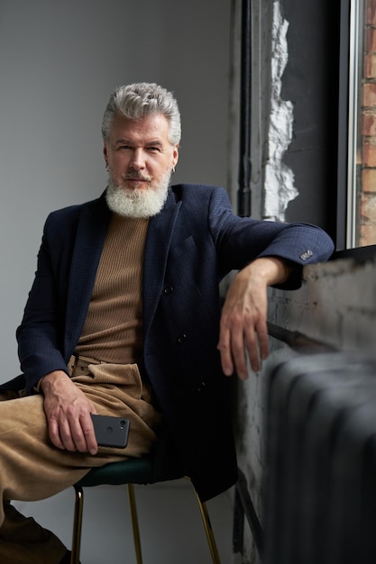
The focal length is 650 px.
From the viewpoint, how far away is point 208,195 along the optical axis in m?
1.79

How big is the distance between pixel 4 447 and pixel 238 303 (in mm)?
665

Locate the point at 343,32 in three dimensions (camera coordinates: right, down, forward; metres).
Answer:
(0.42, -0.67, 1.77)

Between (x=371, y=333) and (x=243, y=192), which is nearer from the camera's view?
(x=371, y=333)

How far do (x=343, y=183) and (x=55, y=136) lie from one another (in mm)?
1680

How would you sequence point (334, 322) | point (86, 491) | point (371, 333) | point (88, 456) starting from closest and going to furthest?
point (371, 333), point (334, 322), point (88, 456), point (86, 491)

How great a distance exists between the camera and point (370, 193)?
5.21ft

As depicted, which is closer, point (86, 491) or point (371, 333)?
point (371, 333)

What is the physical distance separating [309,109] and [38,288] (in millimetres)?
911

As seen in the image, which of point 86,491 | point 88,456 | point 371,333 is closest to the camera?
point 371,333

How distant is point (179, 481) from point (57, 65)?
1.98 m

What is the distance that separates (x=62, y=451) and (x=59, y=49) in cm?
211

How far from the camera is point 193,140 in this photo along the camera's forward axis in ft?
9.73

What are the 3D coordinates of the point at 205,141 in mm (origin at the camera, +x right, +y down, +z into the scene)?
(78, -641, 2969)

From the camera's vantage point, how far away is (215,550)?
1.66 metres

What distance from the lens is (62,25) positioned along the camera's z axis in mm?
3000

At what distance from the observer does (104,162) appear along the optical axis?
3043 mm

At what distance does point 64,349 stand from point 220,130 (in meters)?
1.59

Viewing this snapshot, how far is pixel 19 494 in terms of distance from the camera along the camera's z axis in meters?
1.47

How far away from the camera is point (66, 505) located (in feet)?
8.78

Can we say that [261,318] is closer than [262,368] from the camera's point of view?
Yes

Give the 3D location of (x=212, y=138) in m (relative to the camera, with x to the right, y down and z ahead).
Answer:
(0.11, -0.65, 2.97)

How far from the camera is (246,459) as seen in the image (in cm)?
227
